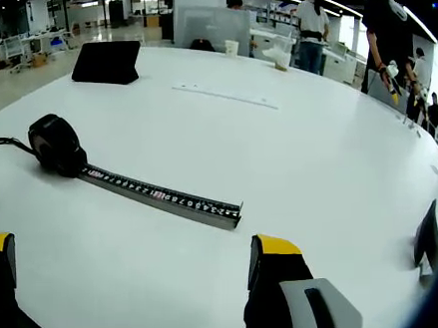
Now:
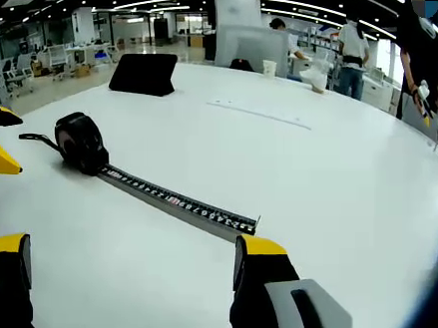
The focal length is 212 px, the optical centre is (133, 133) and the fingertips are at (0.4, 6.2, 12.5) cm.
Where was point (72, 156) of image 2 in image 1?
[48, 159]
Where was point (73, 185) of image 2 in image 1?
[53, 189]
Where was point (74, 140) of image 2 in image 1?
[50, 143]
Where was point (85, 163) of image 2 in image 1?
[62, 164]
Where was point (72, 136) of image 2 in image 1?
[47, 140]
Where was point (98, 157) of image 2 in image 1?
[75, 157]
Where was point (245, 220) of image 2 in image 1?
[230, 207]
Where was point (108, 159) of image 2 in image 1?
[86, 158]
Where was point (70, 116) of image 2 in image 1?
[43, 119]
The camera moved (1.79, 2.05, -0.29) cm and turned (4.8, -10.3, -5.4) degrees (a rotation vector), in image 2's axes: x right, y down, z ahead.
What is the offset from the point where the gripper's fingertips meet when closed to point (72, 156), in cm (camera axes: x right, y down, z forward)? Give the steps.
Same point in image 1: (48, 159)
Lens distortion: too large to triangulate
Depth by eye ≈ 31.8 cm
Right of the camera ≈ -9.4 cm
Down from the camera ≈ 3.5 cm
From the fingertips = (right, down, depth) - fingertips = (-9.4, 3.5, 31.8) - (0.4, 6.2, 12.5) = (-9.8, -2.7, 19.3) cm
Between the fingers? no
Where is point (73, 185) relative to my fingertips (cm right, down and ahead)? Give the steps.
Same point in image 1: (53, 189)
Lens distortion: too large to triangulate
Depth by eye ≈ 28.3 cm
Right of the camera ≈ -8.4 cm
Down from the camera ≈ 7.4 cm
From the fingertips = (right, down, depth) - fingertips = (-8.4, 7.4, 28.3) - (0.4, 6.2, 12.5) = (-8.8, 1.2, 15.8) cm
Between the fingers? no
